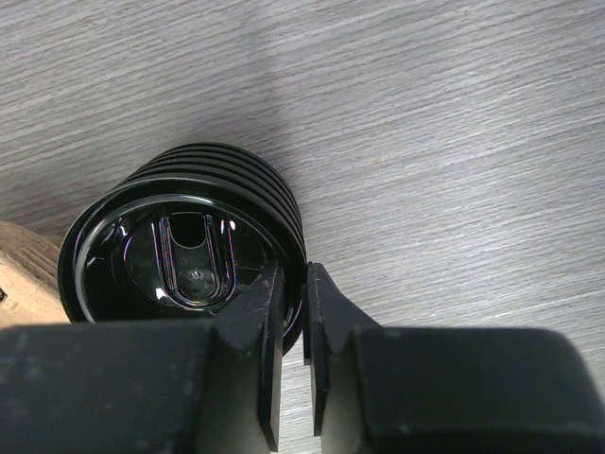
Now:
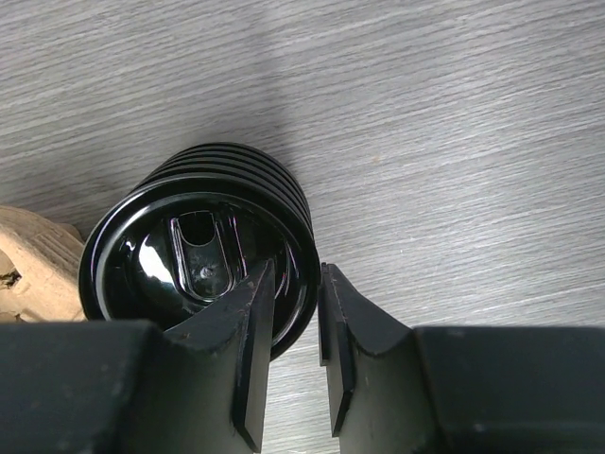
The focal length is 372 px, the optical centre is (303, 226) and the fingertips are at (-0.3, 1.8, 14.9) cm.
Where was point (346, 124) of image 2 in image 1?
[344, 124]
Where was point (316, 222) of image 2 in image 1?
[315, 228]
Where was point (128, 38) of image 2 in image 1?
[115, 42]
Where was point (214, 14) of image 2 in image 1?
[203, 14]
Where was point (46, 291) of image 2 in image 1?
[31, 308]
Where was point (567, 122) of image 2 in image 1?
[579, 116]
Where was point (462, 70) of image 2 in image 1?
[465, 64]
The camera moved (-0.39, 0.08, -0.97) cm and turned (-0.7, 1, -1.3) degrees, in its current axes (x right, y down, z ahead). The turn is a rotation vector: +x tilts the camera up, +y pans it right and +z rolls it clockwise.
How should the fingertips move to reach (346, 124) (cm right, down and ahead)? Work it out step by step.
Match in image 1: (344, 124)
Lens distortion: small
With the camera's turn undone = (344, 124) rotated by (0.7, -1, 1.3) degrees = (340, 120)
Shift in x = 340 - 346 = -6 px, too small to triangulate
Estimated depth ≈ 20.0 cm
Right of the camera = (x - centre x) · depth / focal length = (346 - 303) · 20.0 / 372 = 2.3 cm
Down from the camera = (y - centre y) · depth / focal length = (124 - 226) · 20.0 / 372 = -5.5 cm
Offset = (right, down, depth) - fingertips = (2.3, -5.5, 20.0) - (-0.3, 1.8, 14.9) = (2.6, -7.3, 5.1) cm
If I closed now, would that point be between the fingertips? no
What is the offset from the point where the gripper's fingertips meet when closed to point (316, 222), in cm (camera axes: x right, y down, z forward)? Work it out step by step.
Match in image 1: (315, 228)
Lens distortion: small
With the camera's turn undone = (315, 228) rotated by (0.7, -1, 1.3) degrees = (309, 224)
Shift in x = 309 - 316 = -7 px, too small to triangulate
Estimated depth ≈ 21.6 cm
Right of the camera = (x - centre x) · depth / focal length = (316 - 303) · 21.6 / 372 = 0.8 cm
Down from the camera = (y - centre y) · depth / focal length = (222 - 226) · 21.6 / 372 = -0.2 cm
Offset = (right, down, depth) - fingertips = (0.8, -0.2, 21.6) - (-0.3, 1.8, 14.9) = (1.1, -2.0, 6.7) cm
If I closed now, would that point be between the fingertips? no
